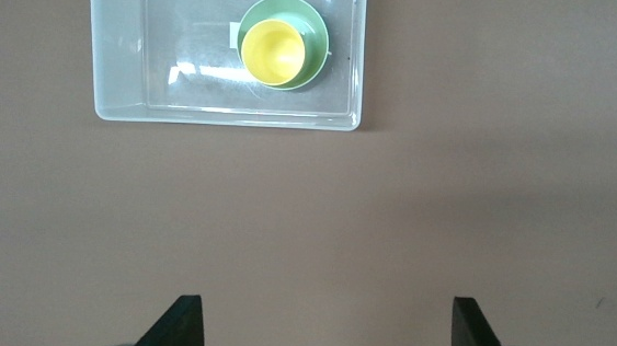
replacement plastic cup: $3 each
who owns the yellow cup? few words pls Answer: Can't tell from the photo
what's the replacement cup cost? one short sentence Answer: A replacement cup costs $3.
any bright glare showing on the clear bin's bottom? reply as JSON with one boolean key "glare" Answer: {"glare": true}
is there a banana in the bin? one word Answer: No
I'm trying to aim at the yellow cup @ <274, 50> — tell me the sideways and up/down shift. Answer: Left: 0.090 m and up: 0.169 m
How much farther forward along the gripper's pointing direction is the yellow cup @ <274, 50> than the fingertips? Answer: Approximately 0.385 m
